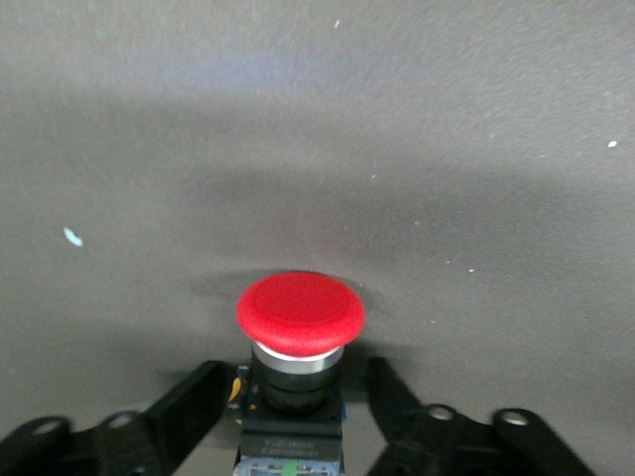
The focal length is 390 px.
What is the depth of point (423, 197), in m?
0.131
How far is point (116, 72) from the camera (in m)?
0.117
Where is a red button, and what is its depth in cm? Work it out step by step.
Pixel: (305, 314)
Edge pixels: (237, 314), (363, 314)
Size in the image = 363 - 237 = 126 px
Physical size ≈ 3.8 cm
Distance from the camera = focal length * physical size / size in the image = 390 * 3.8 / 126 = 11.8 cm
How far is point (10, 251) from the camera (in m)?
0.135
